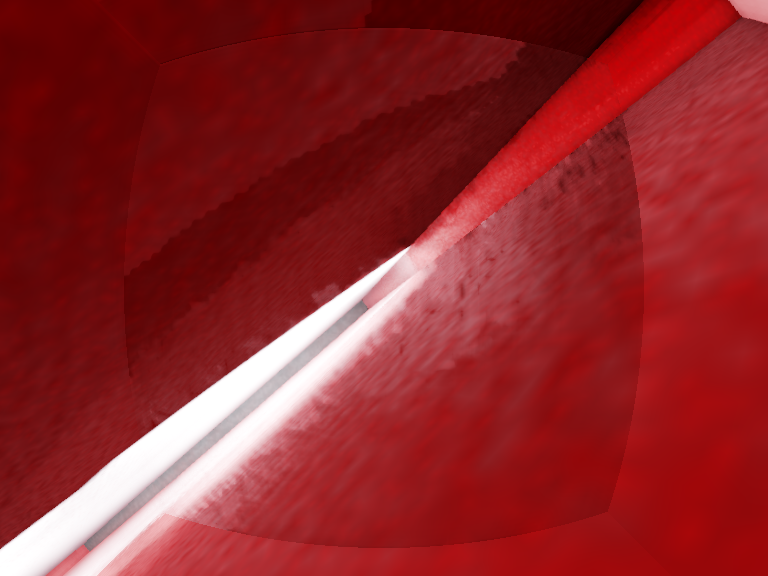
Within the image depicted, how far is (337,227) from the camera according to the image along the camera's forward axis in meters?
0.257

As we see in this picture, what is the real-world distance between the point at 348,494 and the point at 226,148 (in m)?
0.108

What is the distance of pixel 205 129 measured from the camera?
70 mm

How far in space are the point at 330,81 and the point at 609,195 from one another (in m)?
0.137

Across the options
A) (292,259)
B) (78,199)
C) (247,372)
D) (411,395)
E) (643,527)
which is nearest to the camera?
(643,527)

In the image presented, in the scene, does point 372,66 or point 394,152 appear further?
point 394,152

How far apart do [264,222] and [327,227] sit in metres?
0.091

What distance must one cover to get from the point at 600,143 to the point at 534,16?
0.790 feet

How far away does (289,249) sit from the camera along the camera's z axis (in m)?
0.212

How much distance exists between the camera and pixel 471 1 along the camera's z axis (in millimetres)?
91

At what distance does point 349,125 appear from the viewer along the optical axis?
0.417ft

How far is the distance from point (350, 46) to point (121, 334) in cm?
14.5

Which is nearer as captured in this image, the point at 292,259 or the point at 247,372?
the point at 292,259

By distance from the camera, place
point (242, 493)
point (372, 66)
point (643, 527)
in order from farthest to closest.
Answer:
point (242, 493), point (372, 66), point (643, 527)

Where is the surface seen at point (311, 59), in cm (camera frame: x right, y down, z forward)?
(-2.0, -6.4, 7.5)

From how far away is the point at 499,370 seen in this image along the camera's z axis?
0.087 m

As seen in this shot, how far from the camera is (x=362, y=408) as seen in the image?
0.162m

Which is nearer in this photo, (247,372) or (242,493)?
(242,493)

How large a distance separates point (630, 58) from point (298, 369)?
2515 mm

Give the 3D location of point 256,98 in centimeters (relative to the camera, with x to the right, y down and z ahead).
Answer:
(-3.4, -5.1, 7.5)

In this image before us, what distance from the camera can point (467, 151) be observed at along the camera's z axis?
1.254 feet

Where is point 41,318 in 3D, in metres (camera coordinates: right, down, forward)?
(-0.103, 0.009, 0.061)

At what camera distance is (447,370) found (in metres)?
0.120
